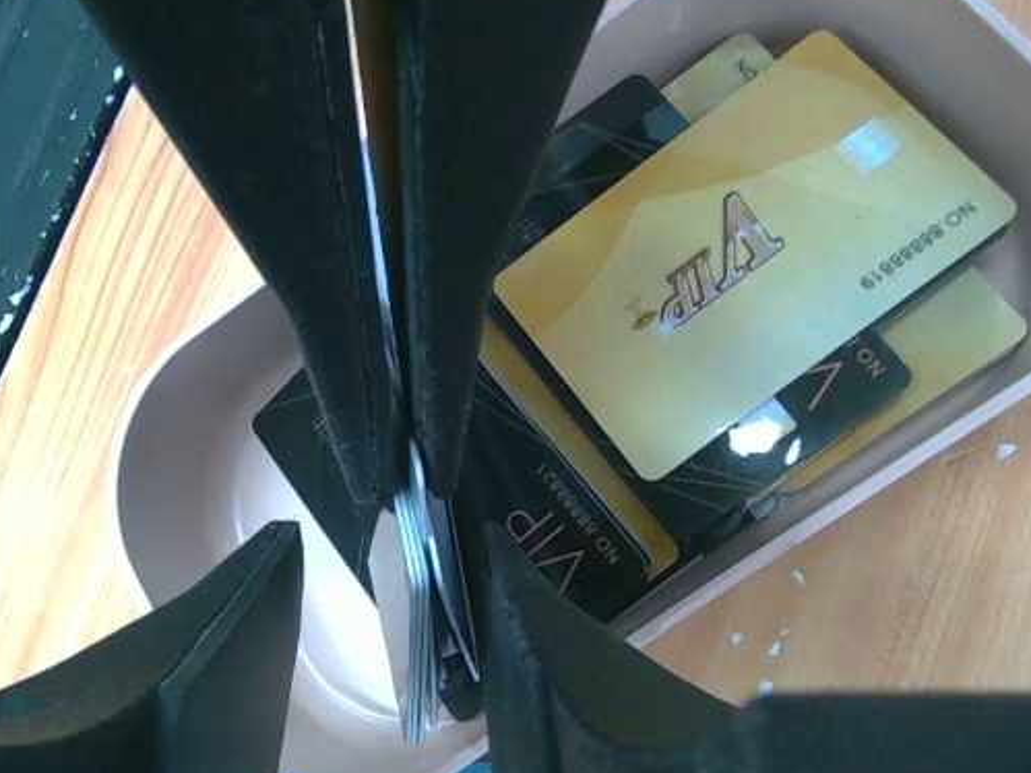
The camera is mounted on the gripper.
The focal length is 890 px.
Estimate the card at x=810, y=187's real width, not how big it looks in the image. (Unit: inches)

Around 2.1 inches

